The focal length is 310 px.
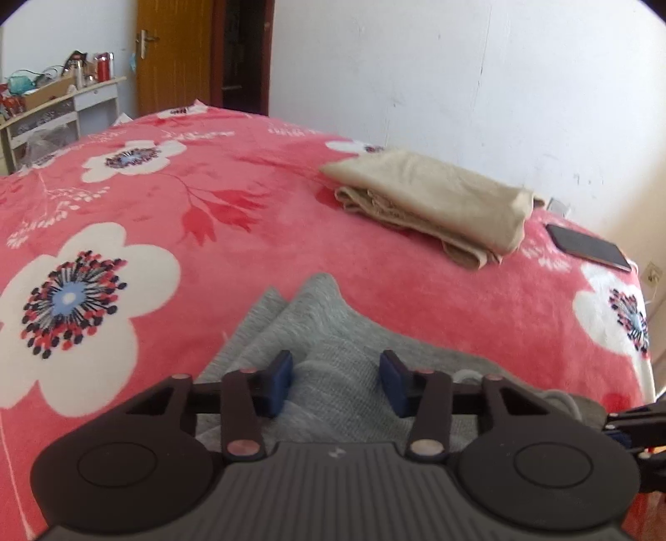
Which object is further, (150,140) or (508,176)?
(508,176)

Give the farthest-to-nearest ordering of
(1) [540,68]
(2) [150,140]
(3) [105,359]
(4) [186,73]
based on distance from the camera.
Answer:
(4) [186,73] > (1) [540,68] > (2) [150,140] > (3) [105,359]

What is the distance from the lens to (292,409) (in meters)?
0.13

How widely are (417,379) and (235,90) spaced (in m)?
3.12

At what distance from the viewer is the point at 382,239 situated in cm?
32.9

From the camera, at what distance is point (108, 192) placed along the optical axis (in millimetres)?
383

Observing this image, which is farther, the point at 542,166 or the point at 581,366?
the point at 542,166

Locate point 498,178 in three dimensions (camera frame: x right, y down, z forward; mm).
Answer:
(699, -445, 1139)

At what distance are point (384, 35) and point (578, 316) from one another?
1.46 metres

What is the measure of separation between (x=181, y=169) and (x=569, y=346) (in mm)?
577

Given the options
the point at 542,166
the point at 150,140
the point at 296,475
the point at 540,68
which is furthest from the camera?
the point at 542,166

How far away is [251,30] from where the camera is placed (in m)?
1.98

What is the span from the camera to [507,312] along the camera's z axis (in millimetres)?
253

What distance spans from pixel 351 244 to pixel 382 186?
0.264 ft

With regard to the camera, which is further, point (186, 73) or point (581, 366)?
point (186, 73)

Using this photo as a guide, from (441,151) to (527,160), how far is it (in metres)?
0.39

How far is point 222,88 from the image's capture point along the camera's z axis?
229.5 centimetres

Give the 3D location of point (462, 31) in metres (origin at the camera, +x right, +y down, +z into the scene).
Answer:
(0.521, -1.029, 0.873)

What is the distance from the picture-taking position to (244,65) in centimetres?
227.9

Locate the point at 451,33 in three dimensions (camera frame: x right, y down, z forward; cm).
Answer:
(48.4, -103.4, 90.8)

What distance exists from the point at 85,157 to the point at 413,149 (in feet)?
4.27

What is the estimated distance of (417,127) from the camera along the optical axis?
1.26 meters

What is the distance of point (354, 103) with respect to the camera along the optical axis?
1.41 m
